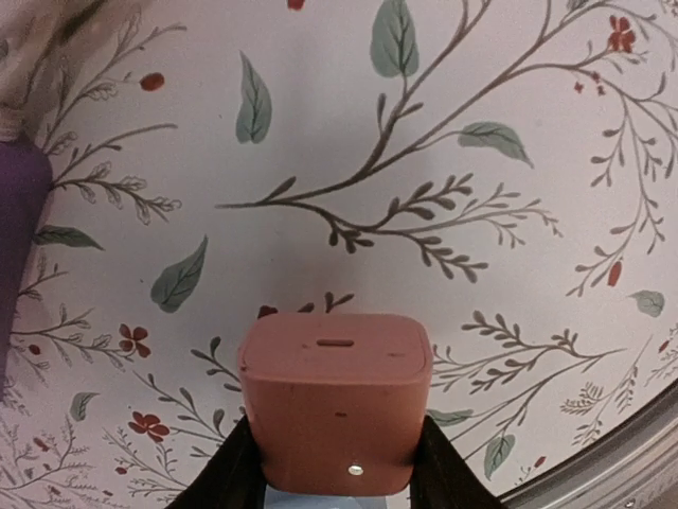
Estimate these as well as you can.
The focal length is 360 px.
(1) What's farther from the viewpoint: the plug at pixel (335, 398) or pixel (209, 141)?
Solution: pixel (209, 141)
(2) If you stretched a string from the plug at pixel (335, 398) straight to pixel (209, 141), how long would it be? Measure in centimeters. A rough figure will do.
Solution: 8
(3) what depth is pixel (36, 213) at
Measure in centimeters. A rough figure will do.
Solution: 10
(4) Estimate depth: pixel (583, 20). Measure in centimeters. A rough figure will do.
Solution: 9
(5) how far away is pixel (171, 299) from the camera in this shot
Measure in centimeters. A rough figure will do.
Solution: 11
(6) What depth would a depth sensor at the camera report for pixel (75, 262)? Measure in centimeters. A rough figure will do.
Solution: 11
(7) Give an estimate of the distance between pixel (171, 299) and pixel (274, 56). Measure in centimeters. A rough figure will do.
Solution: 8
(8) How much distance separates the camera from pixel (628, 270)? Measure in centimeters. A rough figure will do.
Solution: 11
